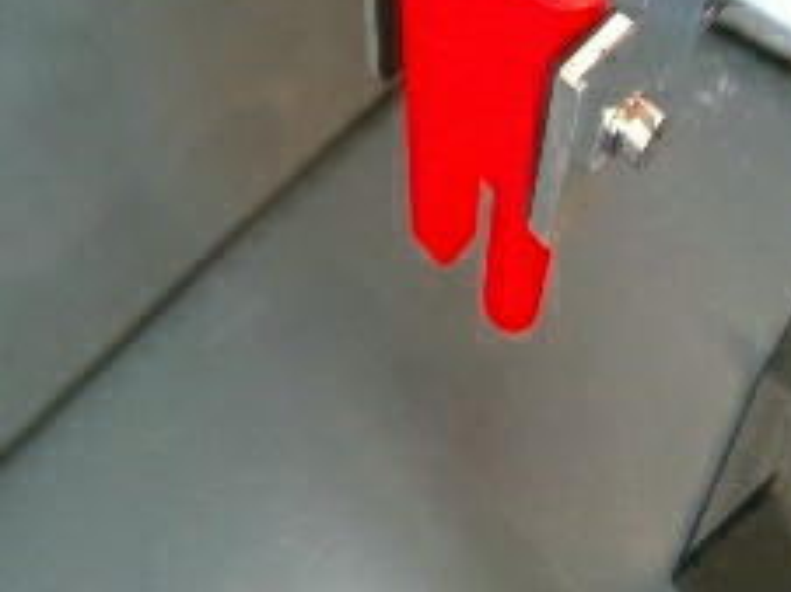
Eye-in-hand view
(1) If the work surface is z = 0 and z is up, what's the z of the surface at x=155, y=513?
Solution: It's 0.0 centimetres up.
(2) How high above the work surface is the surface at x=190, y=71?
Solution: Its height is 4.9 centimetres.
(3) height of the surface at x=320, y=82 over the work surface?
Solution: Its height is 2.4 centimetres.
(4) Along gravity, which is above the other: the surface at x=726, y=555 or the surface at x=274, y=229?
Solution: The surface at x=726, y=555 is higher.
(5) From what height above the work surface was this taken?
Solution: It's 21.0 centimetres up.
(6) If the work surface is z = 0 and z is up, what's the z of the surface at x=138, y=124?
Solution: It's 4.7 centimetres up.
